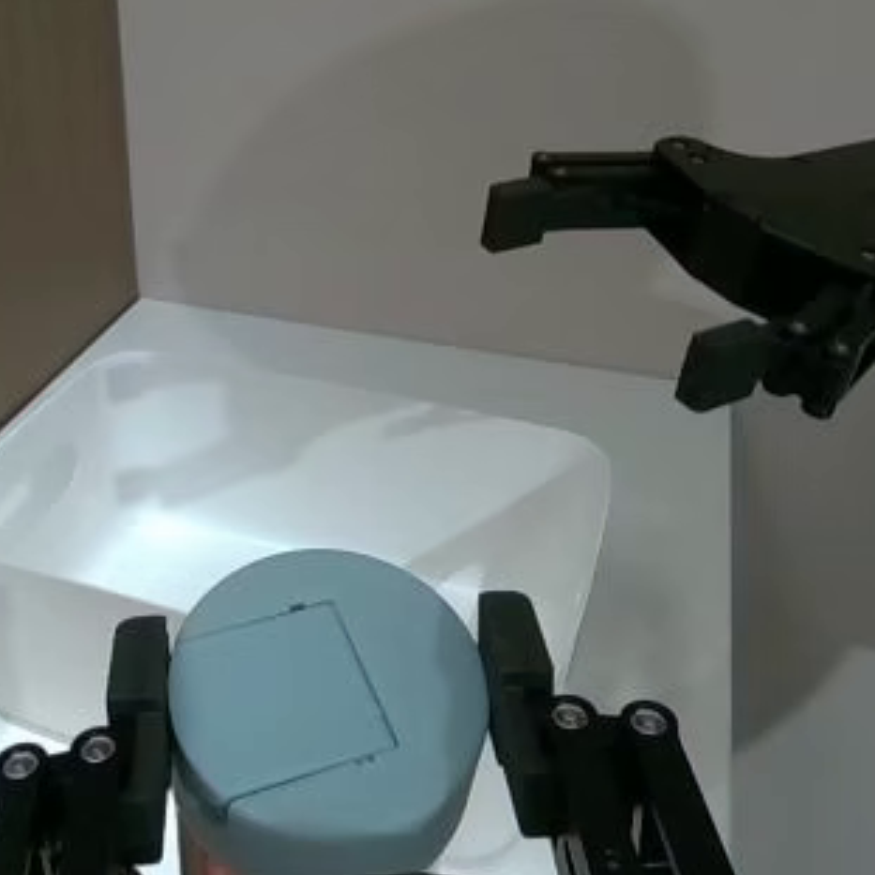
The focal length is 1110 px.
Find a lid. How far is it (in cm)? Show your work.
Position in the image: (316, 710)
Edge pixels: (173, 721), (488, 709)
Size in the image = √((488 - 173)² + (721 - 709)²) = 315 px
Physical size ≈ 4.8 cm
Distance = focal length × physical size / size in the image = 1110 × 4.8 / 315 = 16.9 cm
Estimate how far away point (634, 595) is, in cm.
66.0
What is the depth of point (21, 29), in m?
0.758
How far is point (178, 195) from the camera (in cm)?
92.6
